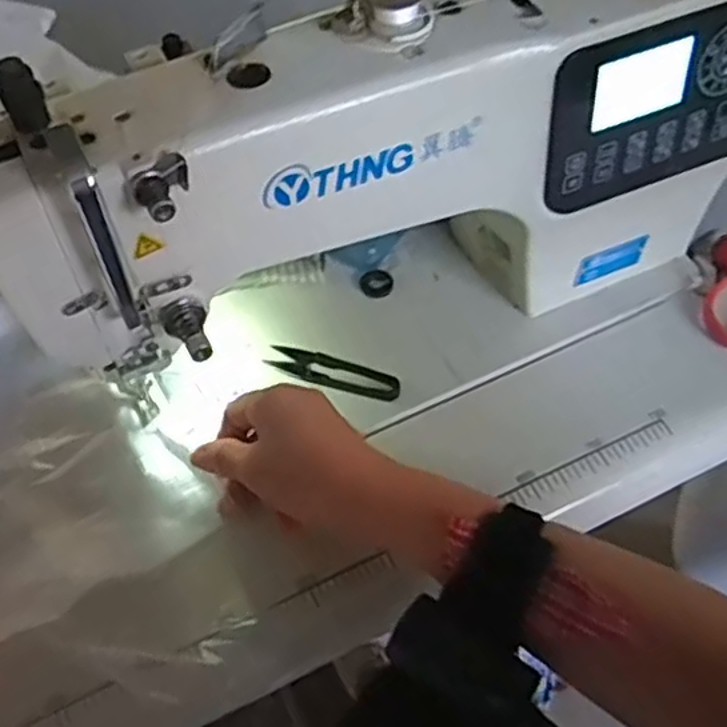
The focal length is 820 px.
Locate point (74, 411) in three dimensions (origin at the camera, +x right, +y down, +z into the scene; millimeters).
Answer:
(-196, 33, 544)

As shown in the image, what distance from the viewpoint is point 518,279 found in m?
0.586

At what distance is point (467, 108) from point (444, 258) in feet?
0.707

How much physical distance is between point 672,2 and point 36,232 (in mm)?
362

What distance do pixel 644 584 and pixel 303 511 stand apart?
0.606ft

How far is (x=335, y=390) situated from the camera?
0.569m

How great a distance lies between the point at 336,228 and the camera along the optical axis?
0.450 m

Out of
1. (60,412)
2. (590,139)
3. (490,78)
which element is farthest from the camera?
(60,412)

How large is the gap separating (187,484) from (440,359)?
0.198 m

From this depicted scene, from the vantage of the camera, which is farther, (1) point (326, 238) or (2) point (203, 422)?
(2) point (203, 422)

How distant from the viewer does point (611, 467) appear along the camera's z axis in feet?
1.757

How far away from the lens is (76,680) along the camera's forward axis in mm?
445

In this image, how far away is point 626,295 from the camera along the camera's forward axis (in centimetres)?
61.2

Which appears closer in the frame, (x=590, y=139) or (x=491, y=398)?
(x=590, y=139)

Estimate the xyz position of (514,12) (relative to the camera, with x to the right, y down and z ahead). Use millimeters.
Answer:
(79, -185, 438)

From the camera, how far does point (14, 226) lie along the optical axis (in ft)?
1.197

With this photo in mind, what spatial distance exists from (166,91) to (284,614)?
0.971 ft

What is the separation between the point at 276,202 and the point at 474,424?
25.6 centimetres

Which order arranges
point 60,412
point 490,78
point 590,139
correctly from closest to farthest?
1. point 490,78
2. point 590,139
3. point 60,412

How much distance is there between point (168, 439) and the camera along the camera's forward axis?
54.0 centimetres

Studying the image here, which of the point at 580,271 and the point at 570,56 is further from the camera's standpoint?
the point at 580,271

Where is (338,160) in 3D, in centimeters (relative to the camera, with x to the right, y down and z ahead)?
(-1.4, -10.4, 42.0)

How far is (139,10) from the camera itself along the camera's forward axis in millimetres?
2503
